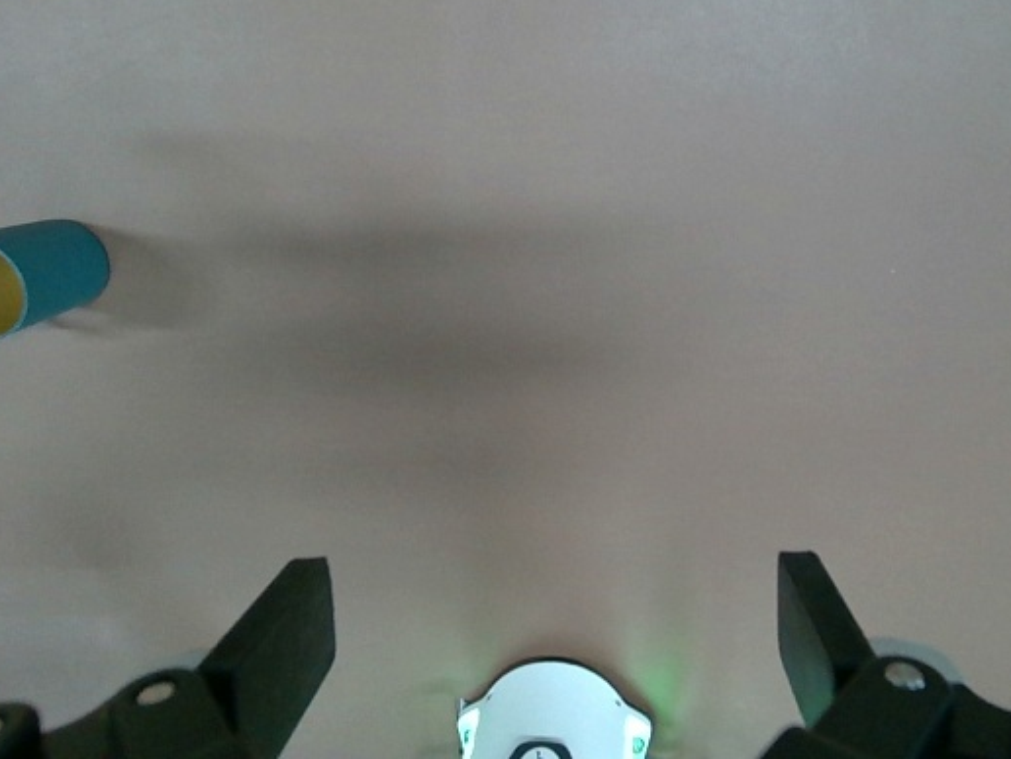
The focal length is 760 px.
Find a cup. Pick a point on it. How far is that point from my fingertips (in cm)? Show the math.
Where the fingertips would meet: pixel (556, 567), depth: about 16.4 cm
Cup: pixel (38, 279), depth: about 55.9 cm
Ahead = object depth - fingertip depth = 55.9 - 16.4 = 39.5 cm
Right of the fingertips: about -41.2 cm
Down from the fingertips: about -6.9 cm
Straight-line distance = sqrt(ahead^2 + right^2 + down^2) = sqrt(39.5^2 + (-41.2)^2 + (-6.9)^2) = 57.5 cm
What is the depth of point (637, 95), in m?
0.595
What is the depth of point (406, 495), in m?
0.691
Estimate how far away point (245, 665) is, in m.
0.115
